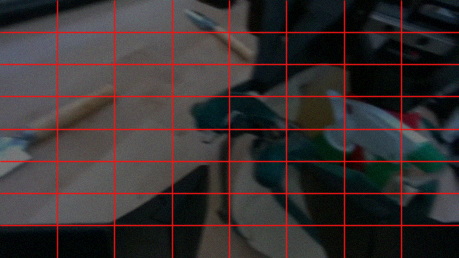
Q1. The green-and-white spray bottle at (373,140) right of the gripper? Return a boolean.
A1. True

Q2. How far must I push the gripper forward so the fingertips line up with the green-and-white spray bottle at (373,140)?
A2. 4.6 cm

